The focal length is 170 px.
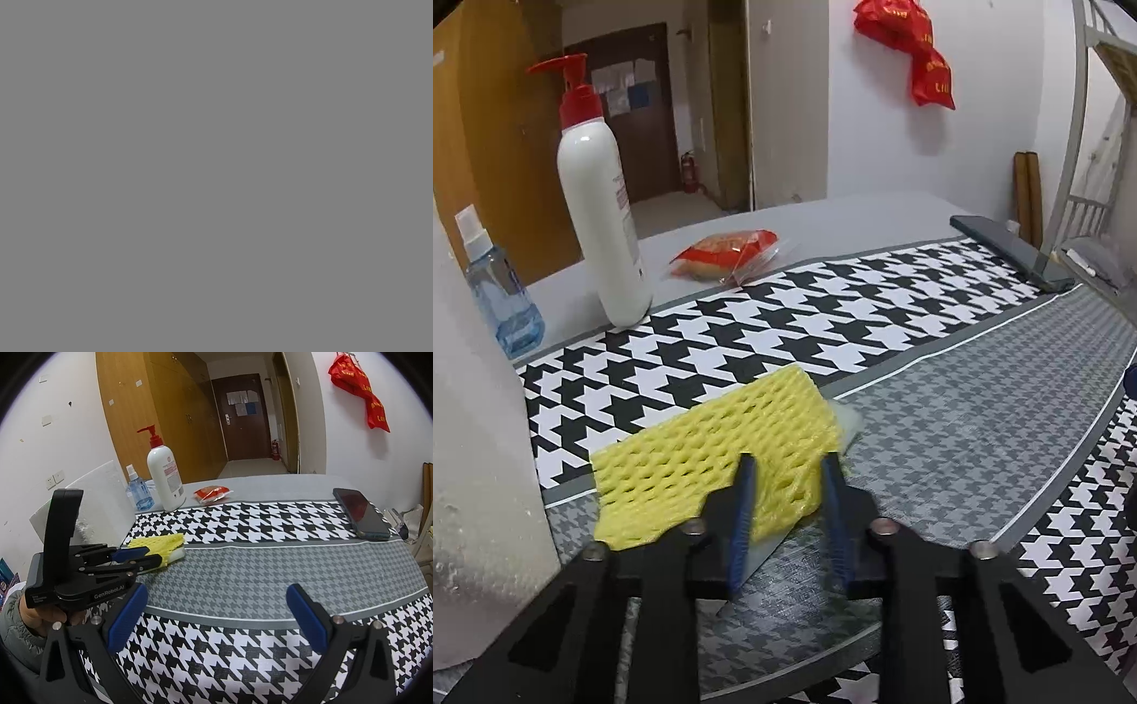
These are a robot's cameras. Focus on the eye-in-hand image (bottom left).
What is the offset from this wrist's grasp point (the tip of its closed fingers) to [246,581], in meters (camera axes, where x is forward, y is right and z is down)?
(0.053, 0.033, 0.015)

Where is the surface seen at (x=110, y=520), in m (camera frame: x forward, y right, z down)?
(0.268, -0.201, -0.030)

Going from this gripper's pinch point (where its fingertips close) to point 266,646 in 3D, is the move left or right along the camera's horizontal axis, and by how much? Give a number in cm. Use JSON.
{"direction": "right", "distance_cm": 4.4}

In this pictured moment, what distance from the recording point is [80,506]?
7.81 inches

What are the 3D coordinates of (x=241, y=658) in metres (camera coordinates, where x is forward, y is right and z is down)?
(0.115, 0.021, 0.107)

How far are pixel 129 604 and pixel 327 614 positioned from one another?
0.11 metres

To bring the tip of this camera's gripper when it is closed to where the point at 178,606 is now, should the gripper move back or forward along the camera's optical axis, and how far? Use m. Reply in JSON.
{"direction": "forward", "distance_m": 0.043}

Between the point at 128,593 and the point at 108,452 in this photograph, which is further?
the point at 108,452

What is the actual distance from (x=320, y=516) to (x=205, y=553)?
20.5 cm

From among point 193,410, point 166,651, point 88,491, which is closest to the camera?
point 166,651

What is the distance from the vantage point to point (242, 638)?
13.1cm

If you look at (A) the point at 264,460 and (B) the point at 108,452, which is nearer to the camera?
(B) the point at 108,452

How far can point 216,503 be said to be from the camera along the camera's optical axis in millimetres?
343

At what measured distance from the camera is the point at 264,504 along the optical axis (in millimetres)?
307

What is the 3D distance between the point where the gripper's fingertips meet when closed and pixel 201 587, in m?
0.07

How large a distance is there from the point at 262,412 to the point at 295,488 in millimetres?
3499

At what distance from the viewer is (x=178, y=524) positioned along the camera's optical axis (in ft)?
1.02

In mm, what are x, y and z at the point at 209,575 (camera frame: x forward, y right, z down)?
(200, -8, 48)

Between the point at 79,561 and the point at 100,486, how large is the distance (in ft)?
0.53

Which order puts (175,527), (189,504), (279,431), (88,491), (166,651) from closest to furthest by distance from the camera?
1. (166,651)
2. (88,491)
3. (175,527)
4. (189,504)
5. (279,431)

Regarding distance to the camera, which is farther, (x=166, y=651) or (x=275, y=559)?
(x=275, y=559)

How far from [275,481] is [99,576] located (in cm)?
40.4

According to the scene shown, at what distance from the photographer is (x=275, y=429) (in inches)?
112.00

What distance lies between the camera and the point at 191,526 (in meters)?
0.29

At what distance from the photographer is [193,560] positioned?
22.7cm

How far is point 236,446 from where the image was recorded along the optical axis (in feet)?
10.82

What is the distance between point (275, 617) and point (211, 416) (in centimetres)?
325.9
